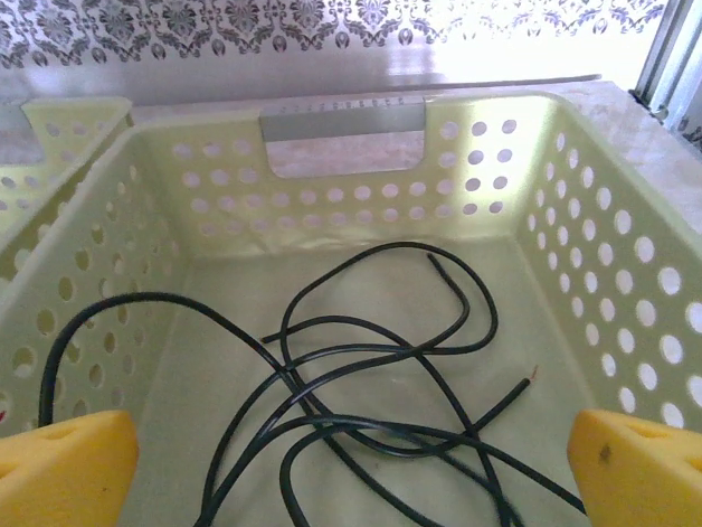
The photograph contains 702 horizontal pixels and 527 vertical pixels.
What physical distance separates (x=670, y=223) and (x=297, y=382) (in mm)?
148

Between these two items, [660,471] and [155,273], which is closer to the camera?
[660,471]

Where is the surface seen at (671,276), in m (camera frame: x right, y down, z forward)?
(0.101, 0.004, 0.136)

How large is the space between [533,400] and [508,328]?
0.04 metres

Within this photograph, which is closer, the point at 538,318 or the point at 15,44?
the point at 538,318

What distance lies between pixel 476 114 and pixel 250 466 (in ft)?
0.59

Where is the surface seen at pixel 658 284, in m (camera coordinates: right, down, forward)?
(0.100, 0.007, 0.142)

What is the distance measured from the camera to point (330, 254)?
0.25m

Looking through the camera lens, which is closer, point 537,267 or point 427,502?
point 427,502

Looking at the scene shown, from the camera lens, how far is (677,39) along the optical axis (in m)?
0.39

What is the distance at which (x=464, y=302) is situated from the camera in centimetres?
21.5

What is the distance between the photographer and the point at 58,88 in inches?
17.45

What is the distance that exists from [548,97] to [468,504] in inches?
6.84

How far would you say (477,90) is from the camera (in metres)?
0.41

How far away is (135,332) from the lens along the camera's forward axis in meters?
0.19

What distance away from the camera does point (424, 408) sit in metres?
0.18

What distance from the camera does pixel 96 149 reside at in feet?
0.64
